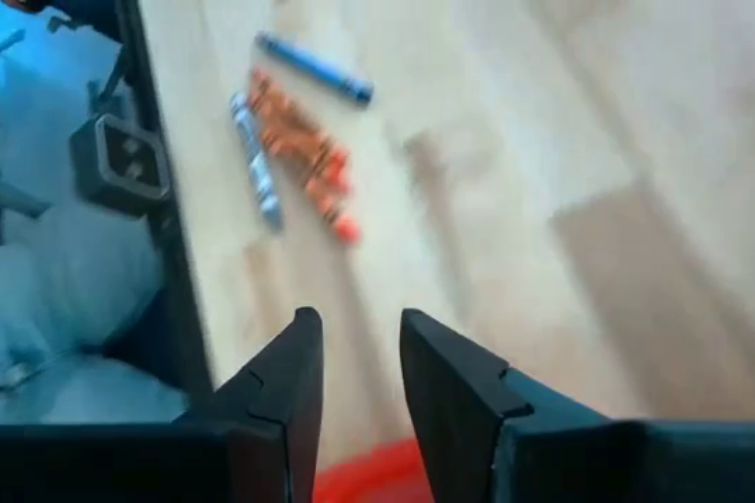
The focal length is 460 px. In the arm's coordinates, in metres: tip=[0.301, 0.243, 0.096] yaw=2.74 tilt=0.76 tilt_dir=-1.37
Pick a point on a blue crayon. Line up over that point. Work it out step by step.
Blue crayon: pixel (326, 73)
Spot straight below the gripper: (461, 343)
Error right in the image ≈ -0.061 m
Error up in the image ≈ 0.145 m
Image right, in the arm's axes = (cos(yaw), sin(yaw)) = (cos(2.74), sin(2.74)) = (-0.920, 0.391)
Image up, in the arm's axes = (-sin(yaw), cos(yaw)) = (-0.391, -0.920)
Move = error right · image right + error up · image up = -0.061 · (-0.920, 0.391) + 0.145 · (-0.391, -0.920) = (-0.001, -0.157) m
New position = tip + move = (0.301, 0.243) + (-0.001, -0.157) = (0.300, 0.086) m
Distance to move = √((-0.001)² + (-0.157)²) = 0.157 m
Lined up to begin with (within 0.02 m)? 0.157 ≥ 0.02, so no
